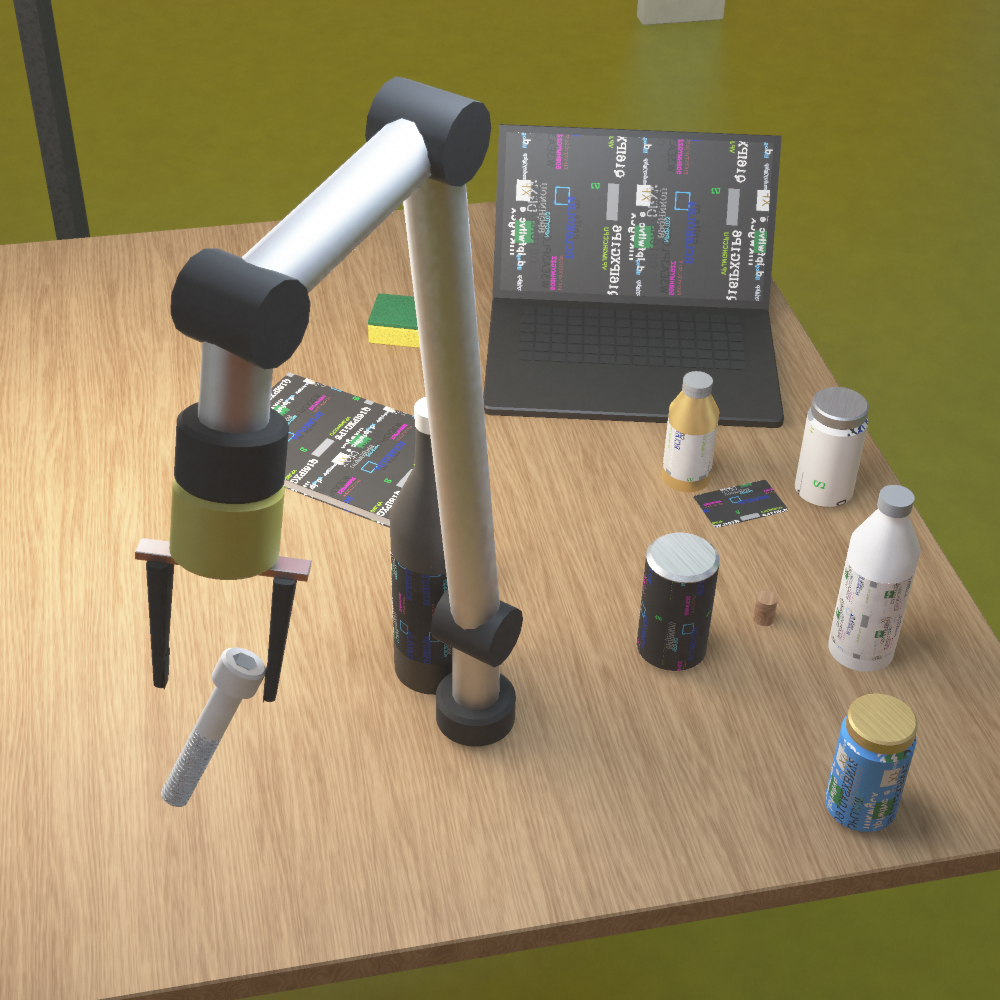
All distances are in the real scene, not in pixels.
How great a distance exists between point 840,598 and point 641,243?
62.3cm

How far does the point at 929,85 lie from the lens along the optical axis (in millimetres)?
4379

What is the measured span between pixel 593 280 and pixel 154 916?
976 millimetres

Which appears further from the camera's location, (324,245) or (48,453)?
(48,453)

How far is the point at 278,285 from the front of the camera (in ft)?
2.940

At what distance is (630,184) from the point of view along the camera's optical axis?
1920mm

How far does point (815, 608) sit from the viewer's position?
1.565 metres

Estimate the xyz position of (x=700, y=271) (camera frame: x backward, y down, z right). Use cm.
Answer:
(-193.8, -27.6, 24.3)

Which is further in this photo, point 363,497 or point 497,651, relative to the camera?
point 363,497

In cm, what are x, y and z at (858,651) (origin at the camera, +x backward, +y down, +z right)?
(-148.6, 14.1, 33.3)

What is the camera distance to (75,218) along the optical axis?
268.0 centimetres

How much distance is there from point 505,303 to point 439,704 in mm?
677

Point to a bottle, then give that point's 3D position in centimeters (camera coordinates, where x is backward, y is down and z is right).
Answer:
[691,435], at (-164.6, -6.6, 19.7)

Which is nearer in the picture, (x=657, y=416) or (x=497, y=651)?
(x=497, y=651)

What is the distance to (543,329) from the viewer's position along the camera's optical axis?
1.900 meters

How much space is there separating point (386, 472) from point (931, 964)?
3.755ft

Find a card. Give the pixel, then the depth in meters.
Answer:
(740,503), 1.682 meters

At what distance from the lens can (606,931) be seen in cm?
130.1

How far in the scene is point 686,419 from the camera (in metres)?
1.639
